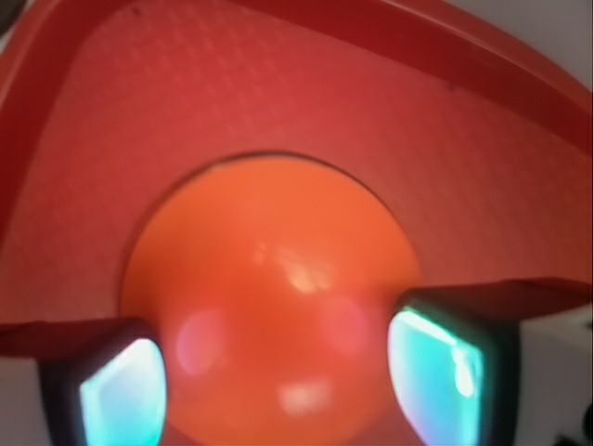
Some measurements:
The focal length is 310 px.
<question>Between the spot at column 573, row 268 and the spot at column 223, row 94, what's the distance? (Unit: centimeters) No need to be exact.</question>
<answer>Approx. 16 centimeters</answer>
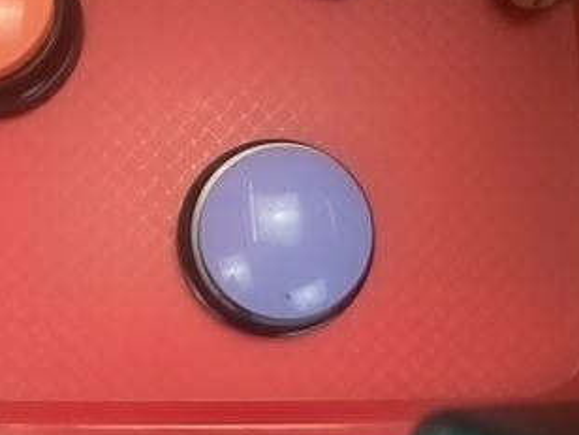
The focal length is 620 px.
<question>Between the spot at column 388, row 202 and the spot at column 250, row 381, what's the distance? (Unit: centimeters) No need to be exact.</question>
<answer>Approx. 11 centimeters</answer>
